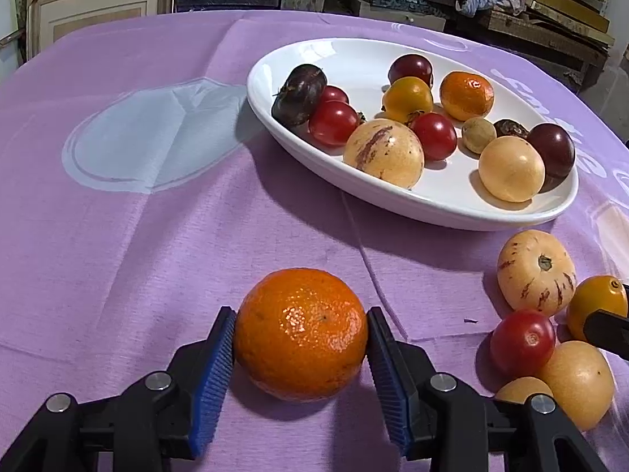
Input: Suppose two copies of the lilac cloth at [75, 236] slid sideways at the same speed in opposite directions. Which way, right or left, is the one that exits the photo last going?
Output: right
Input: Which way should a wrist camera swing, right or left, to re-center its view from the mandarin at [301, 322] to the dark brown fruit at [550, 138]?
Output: right
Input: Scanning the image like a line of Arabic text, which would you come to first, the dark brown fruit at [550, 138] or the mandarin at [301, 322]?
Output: the dark brown fruit
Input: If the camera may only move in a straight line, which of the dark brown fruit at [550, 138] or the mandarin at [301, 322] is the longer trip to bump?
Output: the dark brown fruit
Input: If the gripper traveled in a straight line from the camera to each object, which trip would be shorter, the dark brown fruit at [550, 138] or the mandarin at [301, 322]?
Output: the mandarin
